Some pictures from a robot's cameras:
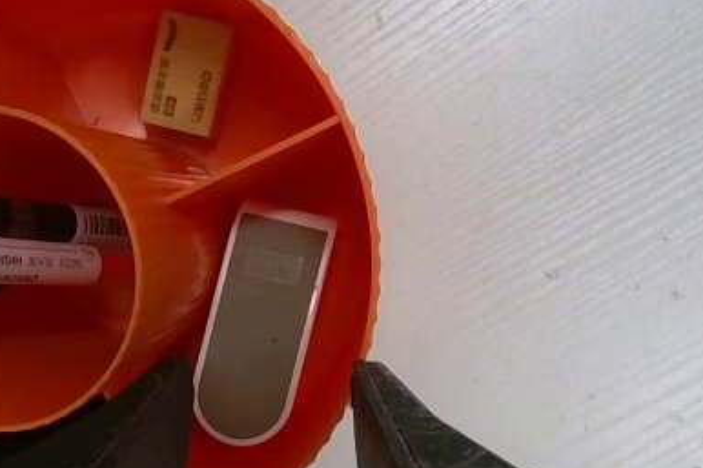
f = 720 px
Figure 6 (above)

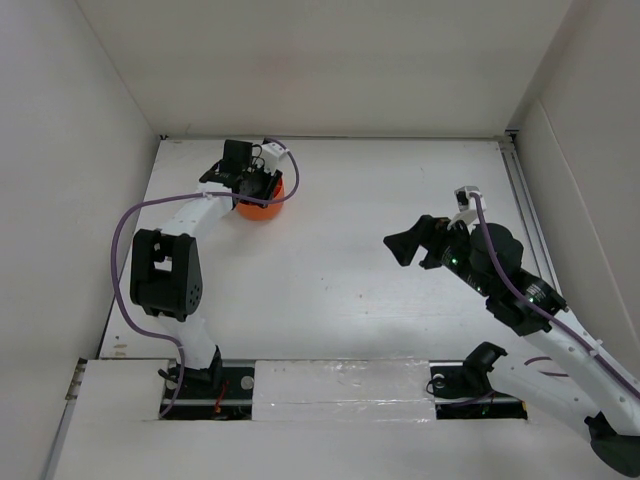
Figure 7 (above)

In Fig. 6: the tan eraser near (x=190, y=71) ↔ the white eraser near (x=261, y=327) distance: 2.9 inches
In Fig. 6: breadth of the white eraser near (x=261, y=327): 1.0 inches
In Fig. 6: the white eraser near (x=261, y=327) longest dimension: 2.4 inches
